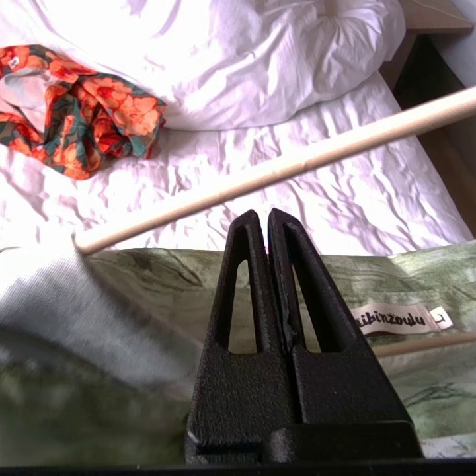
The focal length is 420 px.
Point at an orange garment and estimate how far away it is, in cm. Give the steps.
Location: (67, 109)
Edge pixels: (40, 162), (81, 65)
Size in the image = sqrt((81 - 40)^2 + (162 - 65)^2) = 105 px
Real size: about 22.3 cm
Distance = focal length * real size / size in the image = 420 * 22.3 / 105 = 89.2 cm
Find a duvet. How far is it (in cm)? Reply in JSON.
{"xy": [199, 59], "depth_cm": 85.9}
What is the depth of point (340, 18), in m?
1.031
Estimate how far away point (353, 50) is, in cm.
100.3
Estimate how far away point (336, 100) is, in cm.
104.5
